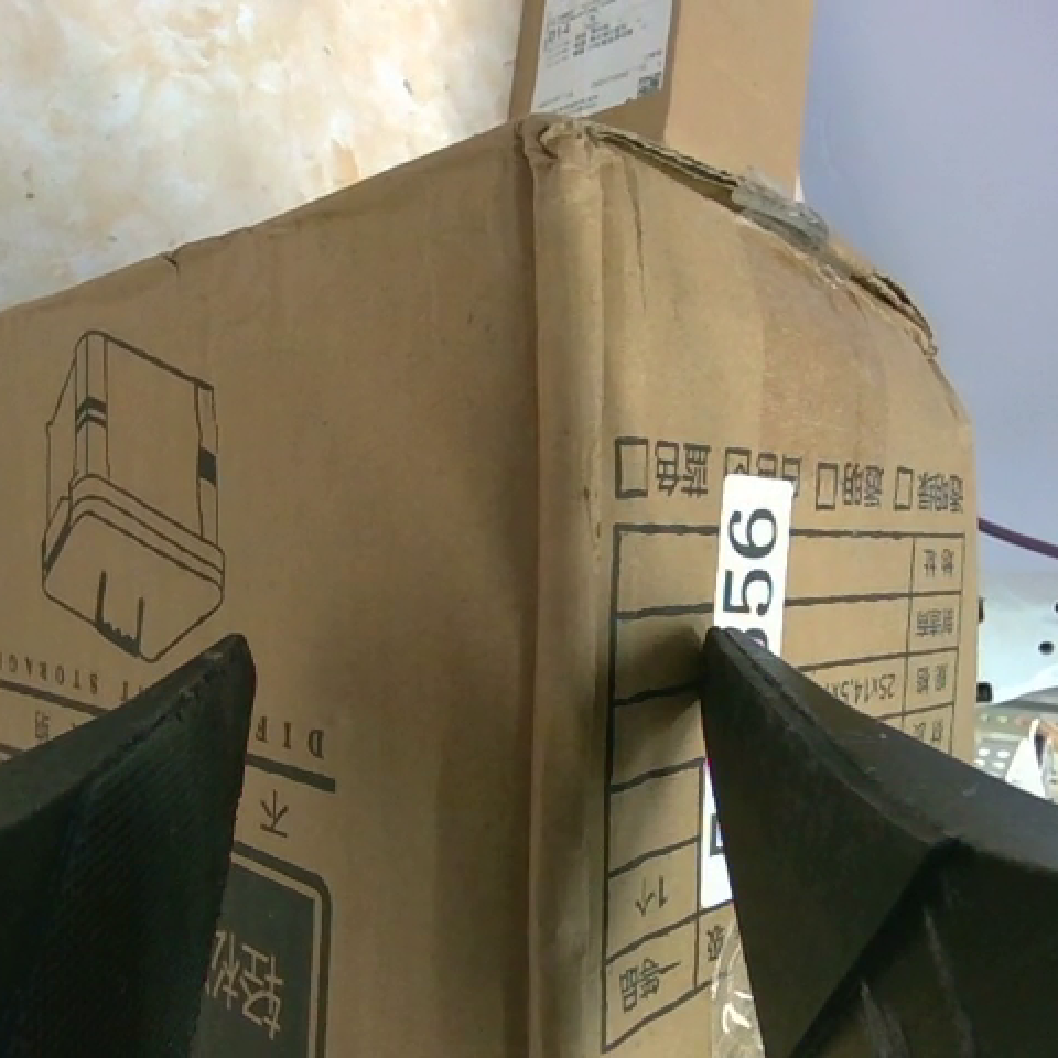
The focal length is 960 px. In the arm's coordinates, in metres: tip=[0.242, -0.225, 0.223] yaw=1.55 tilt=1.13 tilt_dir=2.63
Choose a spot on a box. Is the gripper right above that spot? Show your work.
Box: pixel (477, 662)
Going straight down, the gripper lands at: (480, 652)
Offset right in the image ≈ -0.012 m
Offset up in the image ≈ 0.001 m
Image right, in the arm's axes = (cos(yaw), sin(yaw)) = (cos(1.55), sin(1.55)) = (0.021, 1.000)
Image up, in the arm's axes = (-sin(yaw), cos(yaw)) = (-1.000, 0.021)
Move = offset right × image right + offset up × image up = -0.012 × (0.021, 1.000) + 0.001 × (-1.000, 0.021) = (-0.001, -0.012) m
Goal = tip + move = (0.242, -0.225) + (-0.001, -0.012) = (0.241, -0.237) m
Distance to move = √((-0.001)² + (-0.012)²) = 0.012 m
Lined up (within 0.02 m)? 0.012 < 0.02, so yes
